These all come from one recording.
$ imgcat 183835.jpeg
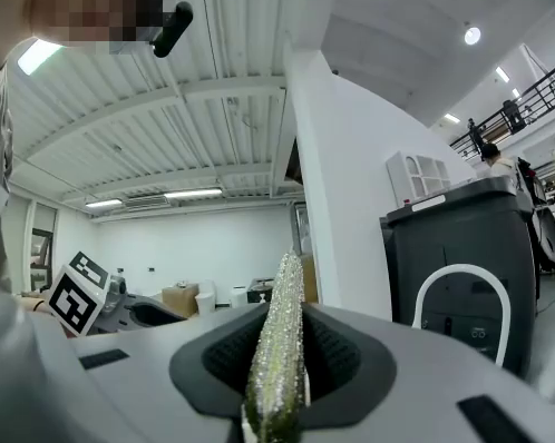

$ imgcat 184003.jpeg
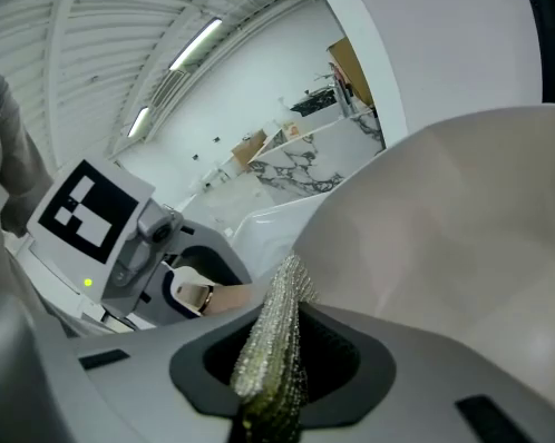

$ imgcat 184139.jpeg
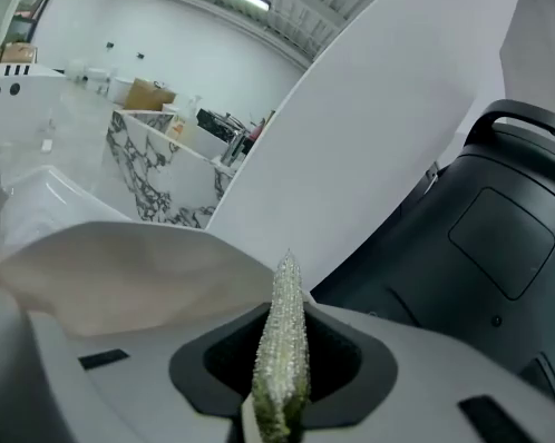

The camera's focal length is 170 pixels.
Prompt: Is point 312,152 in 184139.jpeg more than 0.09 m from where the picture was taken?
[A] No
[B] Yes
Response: B

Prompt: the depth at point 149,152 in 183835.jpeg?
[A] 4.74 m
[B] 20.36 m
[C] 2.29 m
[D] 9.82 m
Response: C

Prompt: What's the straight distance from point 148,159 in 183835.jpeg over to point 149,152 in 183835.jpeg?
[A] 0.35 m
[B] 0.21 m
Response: B

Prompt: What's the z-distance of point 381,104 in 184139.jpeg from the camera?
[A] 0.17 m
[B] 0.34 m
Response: A

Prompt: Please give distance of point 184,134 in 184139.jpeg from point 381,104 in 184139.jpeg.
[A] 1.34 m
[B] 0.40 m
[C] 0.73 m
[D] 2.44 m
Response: C

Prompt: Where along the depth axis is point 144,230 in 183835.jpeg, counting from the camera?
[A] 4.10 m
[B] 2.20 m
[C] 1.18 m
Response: A

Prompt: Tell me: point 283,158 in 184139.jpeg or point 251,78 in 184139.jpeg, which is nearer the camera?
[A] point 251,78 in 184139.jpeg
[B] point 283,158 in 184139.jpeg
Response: B

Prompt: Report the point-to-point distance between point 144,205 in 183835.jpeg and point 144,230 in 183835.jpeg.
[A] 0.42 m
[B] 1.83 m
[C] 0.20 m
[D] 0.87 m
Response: D

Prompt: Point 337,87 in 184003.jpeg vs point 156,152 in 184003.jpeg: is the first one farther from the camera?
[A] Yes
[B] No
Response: B

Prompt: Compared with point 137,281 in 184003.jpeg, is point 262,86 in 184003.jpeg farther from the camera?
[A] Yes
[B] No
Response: A

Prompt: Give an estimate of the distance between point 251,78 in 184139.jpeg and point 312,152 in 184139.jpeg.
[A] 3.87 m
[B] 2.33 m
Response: A

